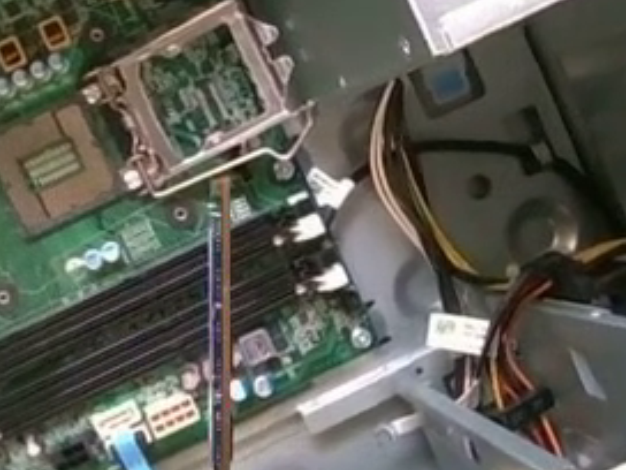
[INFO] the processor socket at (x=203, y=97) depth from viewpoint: 34.7cm
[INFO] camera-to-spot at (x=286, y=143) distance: 34.5cm
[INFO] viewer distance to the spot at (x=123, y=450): 32.6cm
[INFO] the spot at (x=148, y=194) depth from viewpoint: 34.2cm
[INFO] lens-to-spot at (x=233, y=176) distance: 34.0cm
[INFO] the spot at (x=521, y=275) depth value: 33.5cm
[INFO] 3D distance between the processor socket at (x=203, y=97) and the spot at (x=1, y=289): 10.6cm
